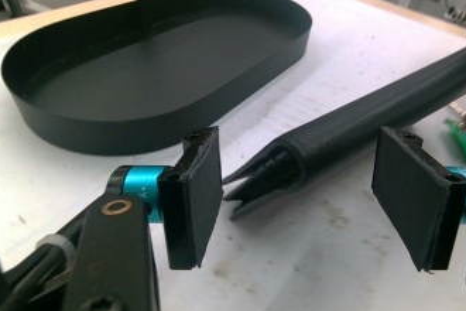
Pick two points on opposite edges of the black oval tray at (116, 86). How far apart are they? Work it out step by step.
True size ≈ 26.9 cm
Opposite edges: (19, 108), (308, 32)
Size in pixels = √((308 - 19)² + (108 - 32)²) = 299 px
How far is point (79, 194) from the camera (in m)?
0.17
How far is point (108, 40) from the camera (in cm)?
28.7
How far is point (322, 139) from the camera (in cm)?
11.5
